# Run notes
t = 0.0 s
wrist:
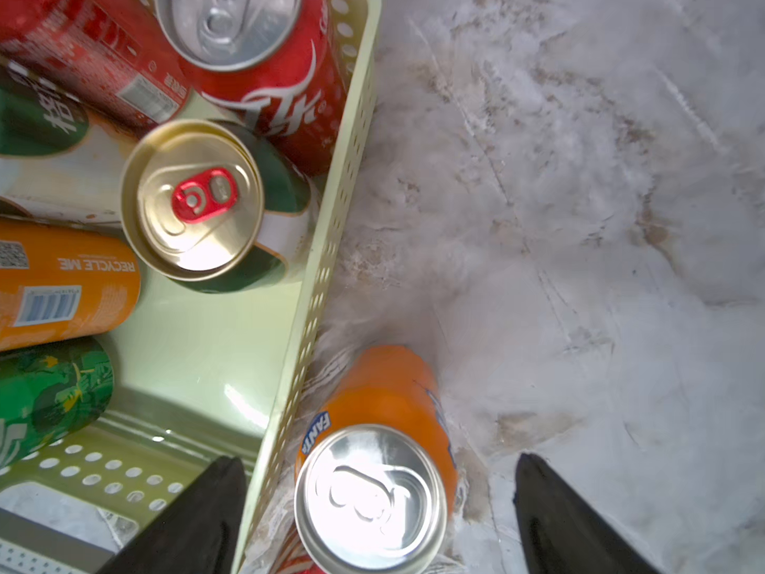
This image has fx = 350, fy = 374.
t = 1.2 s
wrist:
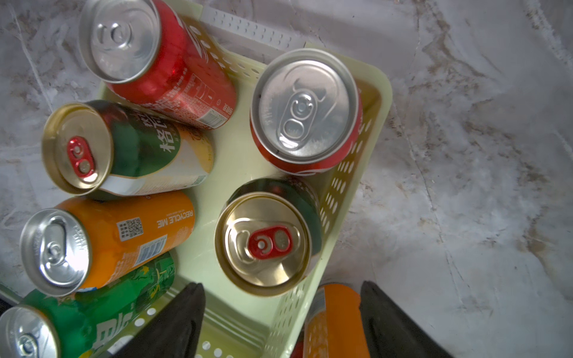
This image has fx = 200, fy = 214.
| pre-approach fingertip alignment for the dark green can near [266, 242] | 0.9 cm left, then 1.0 cm up. |
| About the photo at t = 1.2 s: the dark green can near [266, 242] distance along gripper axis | 2.0 cm. |
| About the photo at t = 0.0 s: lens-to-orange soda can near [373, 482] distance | 12.5 cm. |
